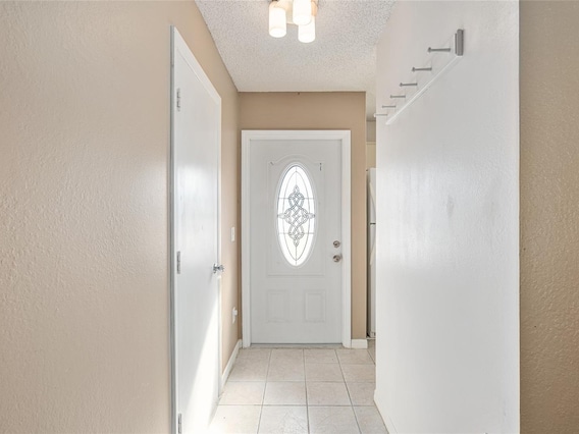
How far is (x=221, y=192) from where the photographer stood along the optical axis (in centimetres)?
290

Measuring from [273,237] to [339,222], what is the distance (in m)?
0.64

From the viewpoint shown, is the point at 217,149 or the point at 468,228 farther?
the point at 217,149

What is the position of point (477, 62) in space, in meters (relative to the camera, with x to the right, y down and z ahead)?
(0.55, -0.45, 1.15)

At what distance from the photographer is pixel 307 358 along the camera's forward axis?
3421 mm

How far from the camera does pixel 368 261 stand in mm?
3920

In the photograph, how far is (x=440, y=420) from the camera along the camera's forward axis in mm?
1470

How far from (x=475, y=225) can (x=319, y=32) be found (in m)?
1.84

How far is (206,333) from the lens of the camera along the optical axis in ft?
7.73

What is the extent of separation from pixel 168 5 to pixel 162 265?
1.09 meters

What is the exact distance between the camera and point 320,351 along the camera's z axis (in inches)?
141

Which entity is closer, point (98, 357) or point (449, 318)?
point (98, 357)

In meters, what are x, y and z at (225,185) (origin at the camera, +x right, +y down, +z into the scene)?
(-0.50, -0.24, 3.11)

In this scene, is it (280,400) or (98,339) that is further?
(280,400)

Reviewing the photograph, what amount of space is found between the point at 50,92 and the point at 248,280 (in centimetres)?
296

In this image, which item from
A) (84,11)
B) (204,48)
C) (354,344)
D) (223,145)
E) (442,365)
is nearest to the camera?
(84,11)

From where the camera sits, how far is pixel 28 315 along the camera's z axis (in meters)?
0.81

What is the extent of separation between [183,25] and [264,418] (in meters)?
2.24

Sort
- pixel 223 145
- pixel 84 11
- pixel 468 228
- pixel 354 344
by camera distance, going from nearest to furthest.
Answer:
1. pixel 84 11
2. pixel 468 228
3. pixel 223 145
4. pixel 354 344

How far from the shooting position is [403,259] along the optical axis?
1.94m

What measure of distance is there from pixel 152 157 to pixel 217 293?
1.38 m

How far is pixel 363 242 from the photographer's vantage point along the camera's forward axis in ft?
12.1

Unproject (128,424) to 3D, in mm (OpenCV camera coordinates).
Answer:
(-518, 670, 1286)
